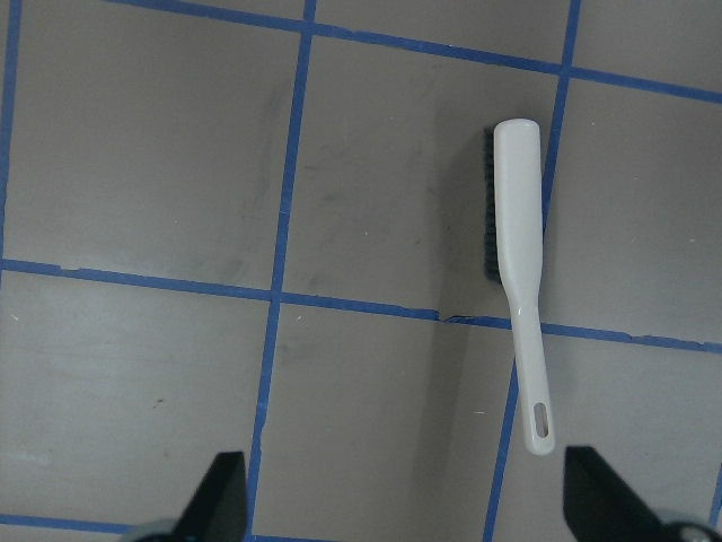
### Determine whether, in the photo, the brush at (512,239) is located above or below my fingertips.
above

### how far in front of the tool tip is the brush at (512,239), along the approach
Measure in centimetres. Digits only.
28.6

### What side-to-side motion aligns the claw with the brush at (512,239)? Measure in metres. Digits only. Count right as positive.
0.113

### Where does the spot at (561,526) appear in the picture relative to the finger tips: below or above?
below

